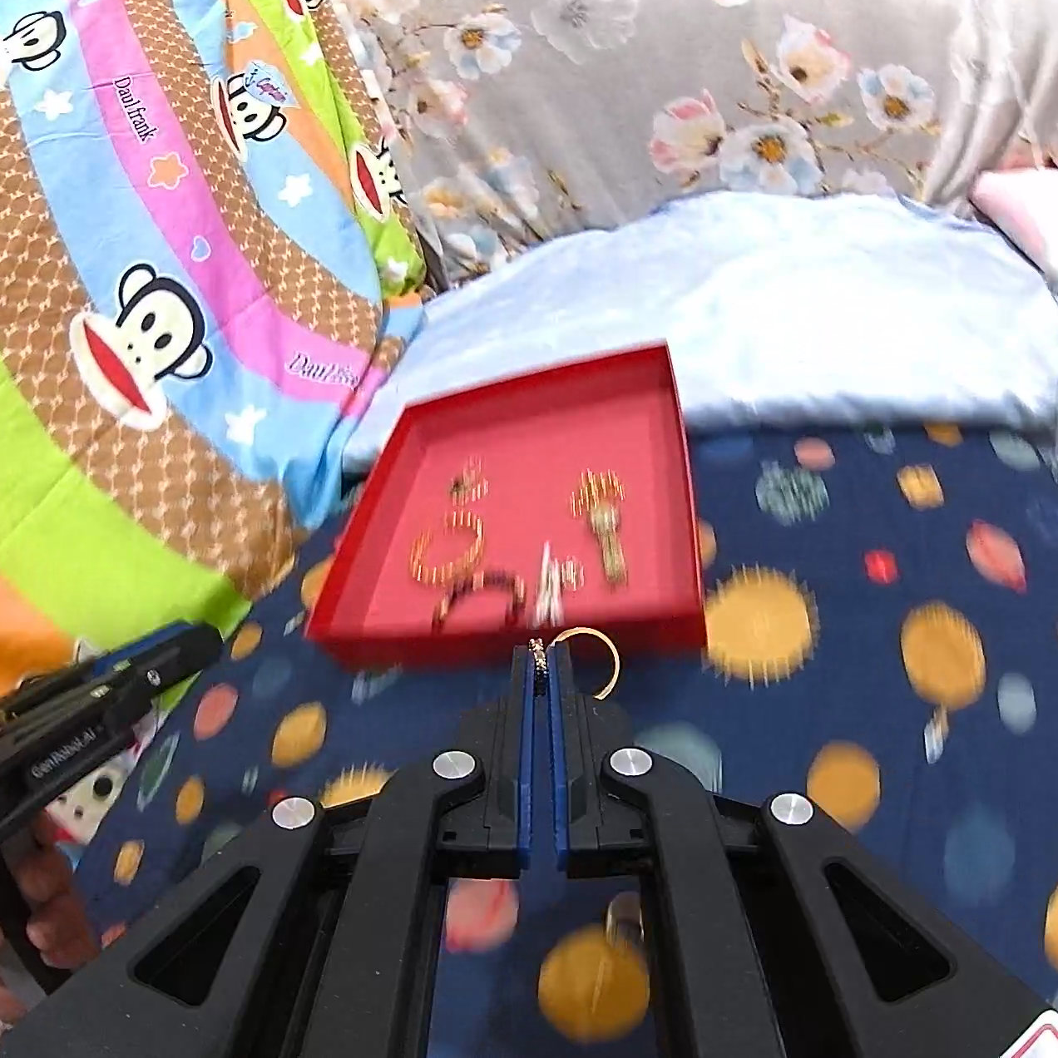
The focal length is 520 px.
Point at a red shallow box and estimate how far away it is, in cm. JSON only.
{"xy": [610, 413], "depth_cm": 41.7}
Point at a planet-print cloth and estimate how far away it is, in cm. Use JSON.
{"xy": [915, 658], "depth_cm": 20.6}
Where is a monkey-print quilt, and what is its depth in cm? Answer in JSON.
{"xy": [148, 264], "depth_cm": 44.6}
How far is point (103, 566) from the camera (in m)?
0.345
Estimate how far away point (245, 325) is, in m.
0.590
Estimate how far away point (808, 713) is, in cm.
21.1
